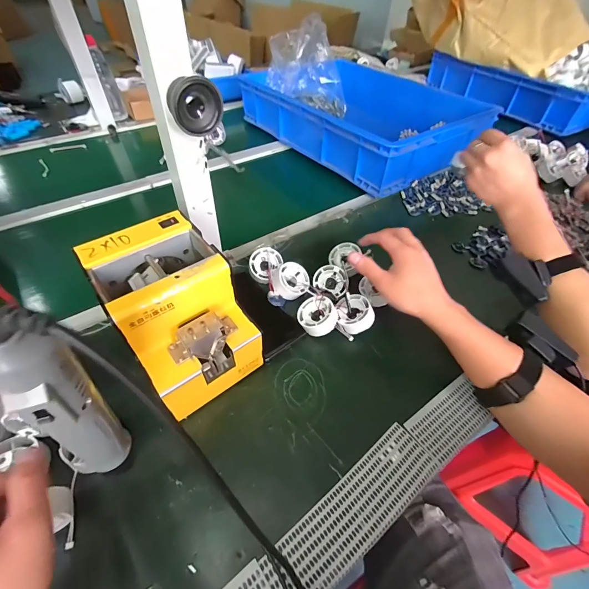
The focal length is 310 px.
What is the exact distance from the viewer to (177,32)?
11.68 inches

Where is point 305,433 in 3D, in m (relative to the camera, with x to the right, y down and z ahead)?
(0.013, 0.162, 0.359)

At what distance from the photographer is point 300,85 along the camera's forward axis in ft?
3.00

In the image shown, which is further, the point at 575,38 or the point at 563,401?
the point at 575,38

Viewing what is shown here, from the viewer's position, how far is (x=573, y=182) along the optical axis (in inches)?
29.88

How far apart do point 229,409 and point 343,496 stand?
15.5 centimetres

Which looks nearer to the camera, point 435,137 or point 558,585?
point 435,137

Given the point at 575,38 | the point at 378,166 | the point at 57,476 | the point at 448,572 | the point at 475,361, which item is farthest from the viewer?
the point at 575,38

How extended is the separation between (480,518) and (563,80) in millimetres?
1312

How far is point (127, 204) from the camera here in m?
1.03

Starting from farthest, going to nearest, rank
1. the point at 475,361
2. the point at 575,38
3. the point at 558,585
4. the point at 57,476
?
the point at 575,38, the point at 558,585, the point at 475,361, the point at 57,476

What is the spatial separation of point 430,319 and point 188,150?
1.161 feet

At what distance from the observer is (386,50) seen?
1.60 meters

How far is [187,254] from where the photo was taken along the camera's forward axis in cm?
39.0

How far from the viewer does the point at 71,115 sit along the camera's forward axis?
1.01 metres

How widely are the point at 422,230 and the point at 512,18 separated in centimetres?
91.4

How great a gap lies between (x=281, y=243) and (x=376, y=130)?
688mm

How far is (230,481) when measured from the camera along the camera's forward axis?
1.057ft

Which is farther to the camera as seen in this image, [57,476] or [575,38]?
[575,38]

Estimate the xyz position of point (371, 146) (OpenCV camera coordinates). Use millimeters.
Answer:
(156, -300, 626)

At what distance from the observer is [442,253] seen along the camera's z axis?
612mm

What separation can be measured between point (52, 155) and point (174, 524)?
943 mm

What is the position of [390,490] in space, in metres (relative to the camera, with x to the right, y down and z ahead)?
(0.100, 0.204, 0.322)
